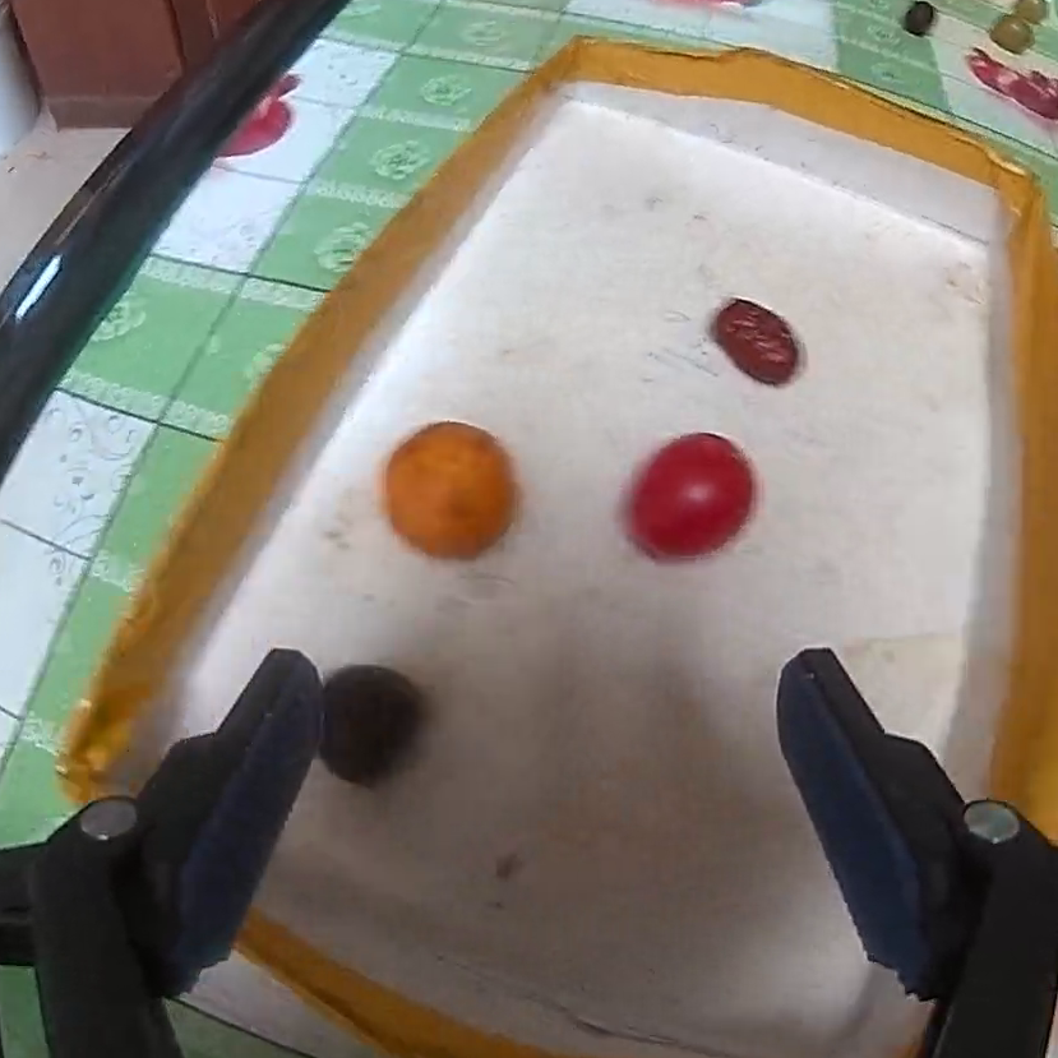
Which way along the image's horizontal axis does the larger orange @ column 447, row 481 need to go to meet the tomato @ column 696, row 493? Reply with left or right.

right

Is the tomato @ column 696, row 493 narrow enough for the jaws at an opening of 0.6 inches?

No

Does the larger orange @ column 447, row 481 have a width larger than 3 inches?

No

